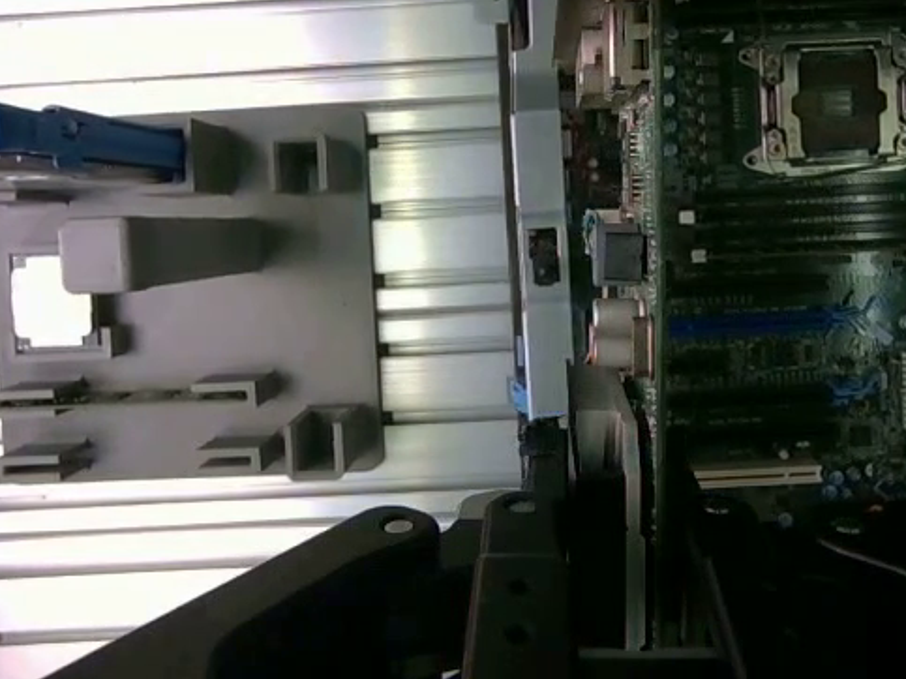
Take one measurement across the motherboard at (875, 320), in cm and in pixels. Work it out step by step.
True size ≈ 27.1 cm
Opposite edges: (851, 2), (889, 498)
Size in pixels = √((889 - 851)² + (498 - 2)²) = 497 px
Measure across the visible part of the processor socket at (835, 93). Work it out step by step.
True size ≈ 7.4 cm
Opposite edges: (833, 35), (838, 174)
Size in pixels = √((838 - 833)² + (174 - 35)²) = 139 px
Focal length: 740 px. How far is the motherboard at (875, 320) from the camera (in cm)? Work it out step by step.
Distance = focal length · true size / size in pixels = 740 · 27.1 / 497 = 40.4 cm
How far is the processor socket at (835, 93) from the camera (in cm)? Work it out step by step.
Distance = focal length · true size / size in pixels = 740 · 7.4 / 139 = 39.4 cm
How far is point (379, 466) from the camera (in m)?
0.427
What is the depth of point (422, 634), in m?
0.098
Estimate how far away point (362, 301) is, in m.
0.418
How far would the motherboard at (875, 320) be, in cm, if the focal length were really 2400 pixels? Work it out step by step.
Distance = focal length · true size / size in pixels = 2400 · 27.1 / 497 = 130.9 cm
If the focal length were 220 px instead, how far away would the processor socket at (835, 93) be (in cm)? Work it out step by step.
Distance = focal length · true size / size in pixels = 220 · 7.4 / 139 = 11.7 cm
